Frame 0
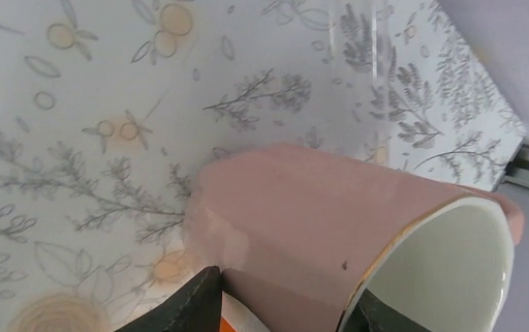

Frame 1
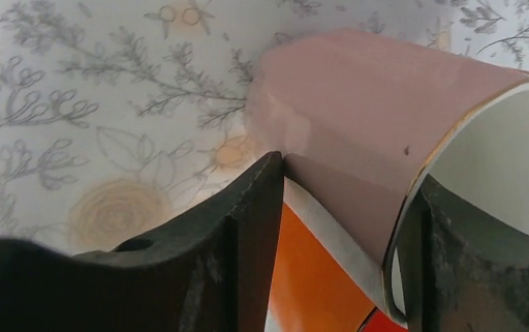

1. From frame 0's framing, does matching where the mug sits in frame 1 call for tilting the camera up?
No
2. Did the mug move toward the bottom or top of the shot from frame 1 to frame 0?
Bottom
